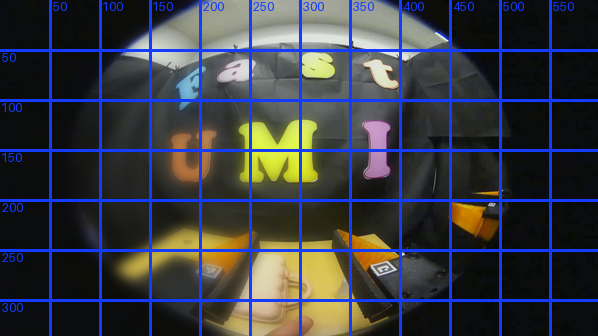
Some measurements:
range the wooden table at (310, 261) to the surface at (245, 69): 1090 millimeters
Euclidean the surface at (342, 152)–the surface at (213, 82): 819 millimeters
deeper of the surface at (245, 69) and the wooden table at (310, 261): the surface at (245, 69)
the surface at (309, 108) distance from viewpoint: 605 millimeters
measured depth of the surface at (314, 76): 601 millimeters
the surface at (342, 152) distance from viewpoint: 606 millimeters
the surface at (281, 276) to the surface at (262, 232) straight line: 373 millimeters
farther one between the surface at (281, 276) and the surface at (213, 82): the surface at (213, 82)
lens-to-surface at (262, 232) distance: 617 millimeters
